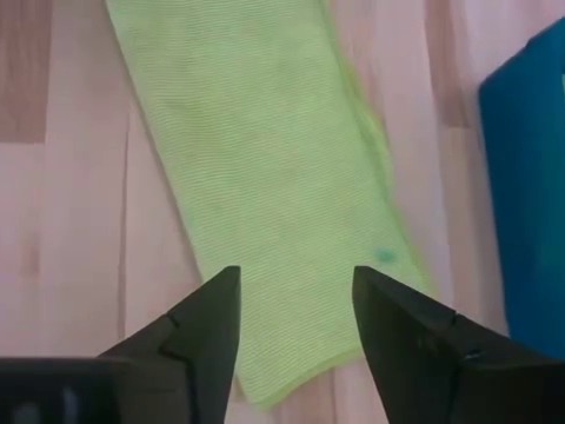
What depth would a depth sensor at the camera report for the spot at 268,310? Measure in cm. That's 22.9cm.
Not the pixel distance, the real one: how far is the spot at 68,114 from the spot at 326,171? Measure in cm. Close to 16.0cm.
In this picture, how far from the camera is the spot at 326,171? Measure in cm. That's 25.7cm.
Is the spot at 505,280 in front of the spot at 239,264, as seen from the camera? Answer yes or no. No.
